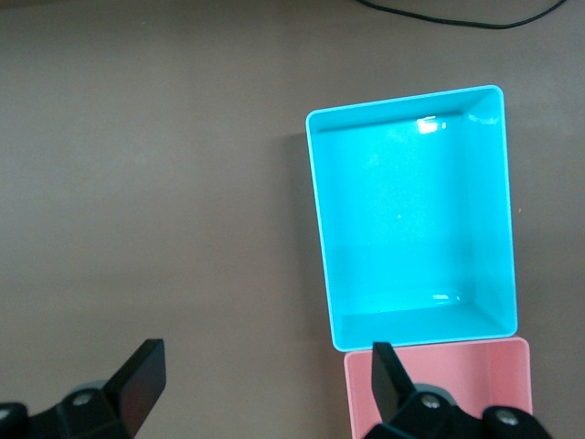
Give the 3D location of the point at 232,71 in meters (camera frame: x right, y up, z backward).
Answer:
(-0.097, 0.232, -0.547)

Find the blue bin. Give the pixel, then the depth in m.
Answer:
[326, 248], 0.494 m

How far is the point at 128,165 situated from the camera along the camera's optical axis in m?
0.575

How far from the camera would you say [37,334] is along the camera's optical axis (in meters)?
0.619

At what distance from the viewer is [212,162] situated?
0.565 m

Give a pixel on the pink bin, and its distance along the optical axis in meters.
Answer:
(475, 383), 0.568 meters

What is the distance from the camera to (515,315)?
1.468 feet

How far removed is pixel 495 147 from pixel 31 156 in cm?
71.1

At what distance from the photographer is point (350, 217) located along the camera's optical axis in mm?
558

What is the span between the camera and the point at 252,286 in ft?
1.908

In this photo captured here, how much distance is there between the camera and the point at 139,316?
0.602 m

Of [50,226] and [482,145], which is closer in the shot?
[482,145]

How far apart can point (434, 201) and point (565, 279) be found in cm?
23.6

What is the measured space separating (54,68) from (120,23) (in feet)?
0.432

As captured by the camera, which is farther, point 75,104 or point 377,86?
point 75,104

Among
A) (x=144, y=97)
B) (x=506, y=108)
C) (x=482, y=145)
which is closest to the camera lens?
(x=482, y=145)

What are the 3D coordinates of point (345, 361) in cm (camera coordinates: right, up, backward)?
(7.0, -19.2, -48.2)

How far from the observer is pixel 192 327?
0.597 metres

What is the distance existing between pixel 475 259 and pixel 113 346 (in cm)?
61.8
